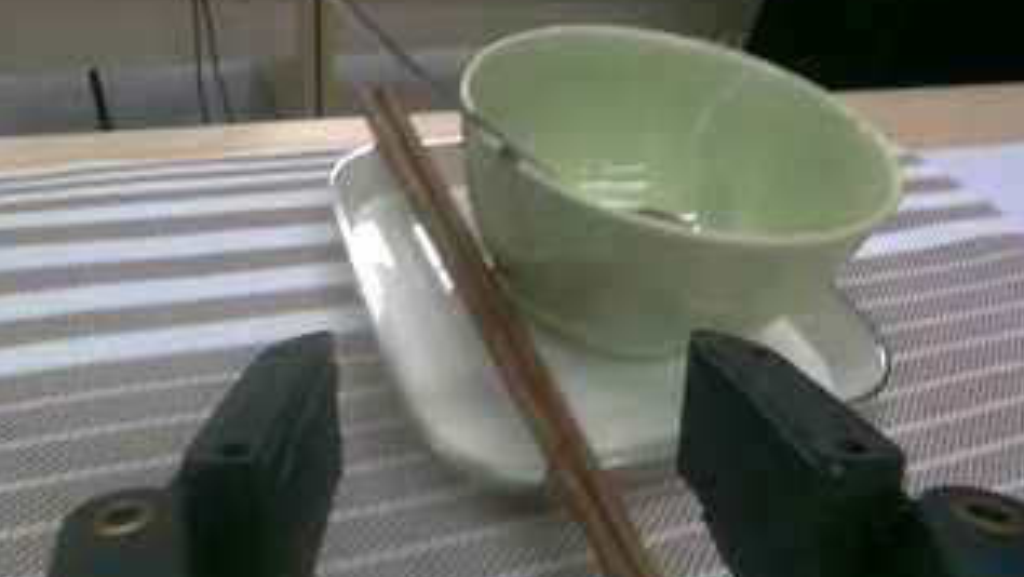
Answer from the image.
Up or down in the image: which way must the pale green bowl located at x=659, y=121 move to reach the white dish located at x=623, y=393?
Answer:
down
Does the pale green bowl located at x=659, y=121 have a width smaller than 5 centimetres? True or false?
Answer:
False
